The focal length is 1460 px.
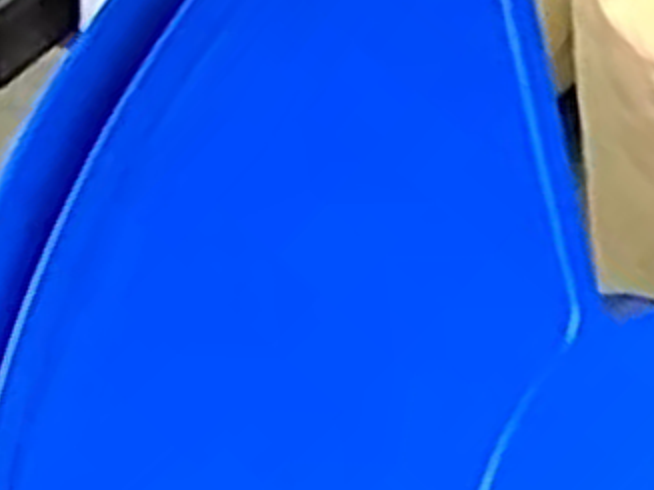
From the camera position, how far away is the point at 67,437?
0.219 meters

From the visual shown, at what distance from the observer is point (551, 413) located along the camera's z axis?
29.5cm

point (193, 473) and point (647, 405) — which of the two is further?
point (647, 405)

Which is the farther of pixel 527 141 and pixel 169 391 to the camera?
pixel 527 141

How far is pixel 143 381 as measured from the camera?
0.229m

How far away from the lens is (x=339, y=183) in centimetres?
25.4

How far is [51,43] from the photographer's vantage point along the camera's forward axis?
1.816 metres

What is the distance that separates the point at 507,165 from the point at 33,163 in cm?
9.3

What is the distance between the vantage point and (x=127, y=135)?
0.217 metres

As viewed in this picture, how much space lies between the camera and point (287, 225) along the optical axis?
9.76 inches

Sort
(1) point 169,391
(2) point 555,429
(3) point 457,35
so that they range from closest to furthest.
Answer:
(1) point 169,391 < (3) point 457,35 < (2) point 555,429

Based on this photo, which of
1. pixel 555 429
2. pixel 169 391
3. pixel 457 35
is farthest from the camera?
pixel 555 429

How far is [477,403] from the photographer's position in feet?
0.927

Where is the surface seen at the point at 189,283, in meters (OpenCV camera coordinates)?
(-0.022, 0.006, 0.234)

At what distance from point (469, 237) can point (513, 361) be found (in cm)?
2.8

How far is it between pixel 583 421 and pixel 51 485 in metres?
0.126

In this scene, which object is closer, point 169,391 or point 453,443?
point 169,391

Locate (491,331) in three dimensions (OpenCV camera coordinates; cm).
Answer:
(3.1, 1.6, 28.3)

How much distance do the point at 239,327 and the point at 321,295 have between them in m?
0.019

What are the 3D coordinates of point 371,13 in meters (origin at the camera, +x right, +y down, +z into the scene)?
(0.007, -0.039, 0.250)

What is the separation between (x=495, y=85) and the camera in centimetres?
27.2

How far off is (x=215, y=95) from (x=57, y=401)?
0.176 feet

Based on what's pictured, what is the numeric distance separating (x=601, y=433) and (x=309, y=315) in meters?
0.083
